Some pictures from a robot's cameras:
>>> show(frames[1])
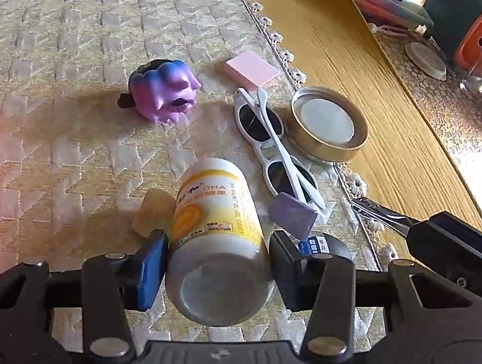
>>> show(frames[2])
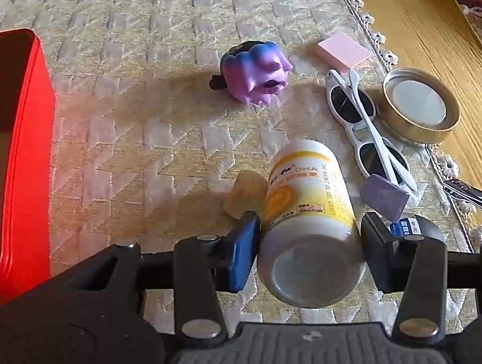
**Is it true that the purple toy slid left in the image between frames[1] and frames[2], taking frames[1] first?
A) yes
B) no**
B

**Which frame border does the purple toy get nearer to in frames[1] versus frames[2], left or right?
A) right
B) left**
B

